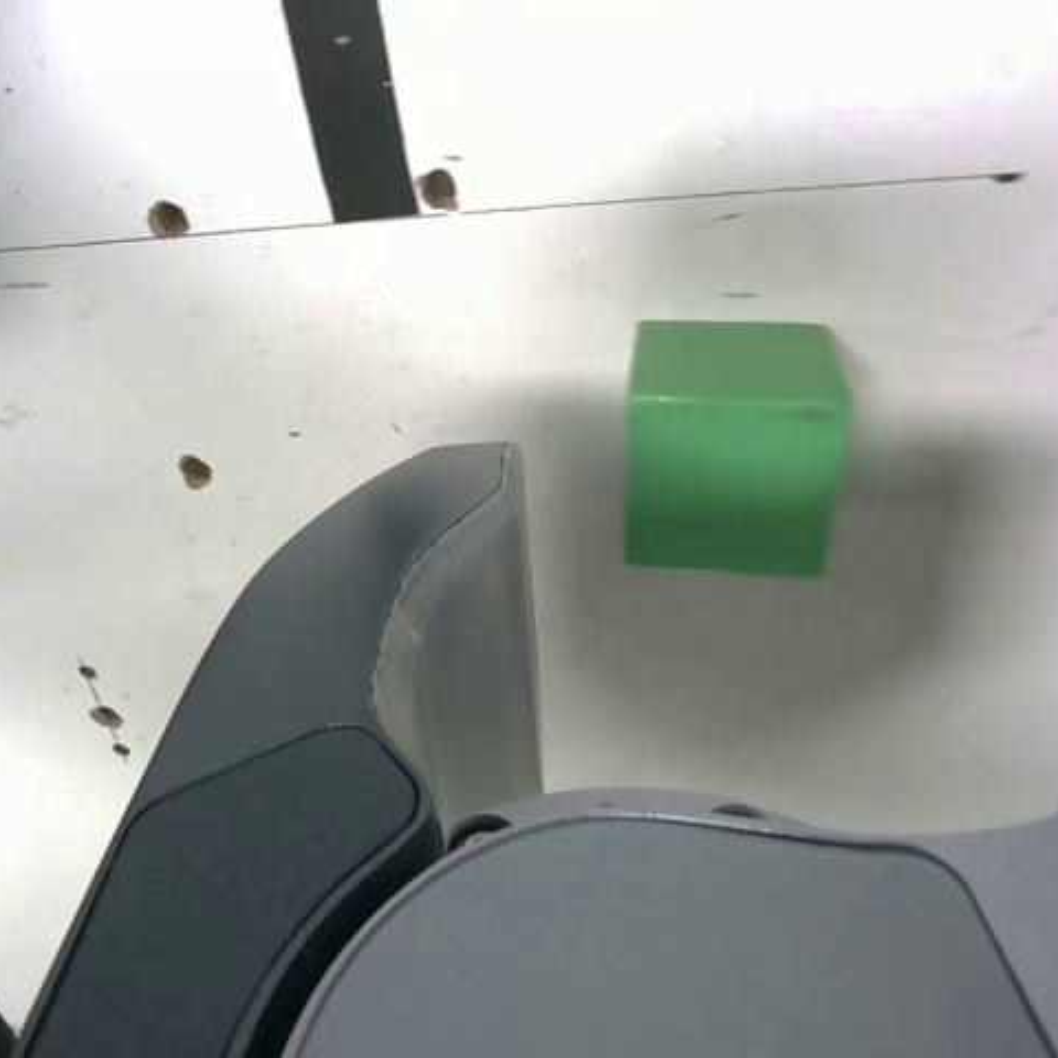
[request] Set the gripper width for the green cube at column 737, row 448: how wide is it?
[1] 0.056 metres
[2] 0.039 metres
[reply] [2]
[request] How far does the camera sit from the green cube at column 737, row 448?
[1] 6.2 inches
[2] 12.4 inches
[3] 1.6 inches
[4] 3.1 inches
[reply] [1]
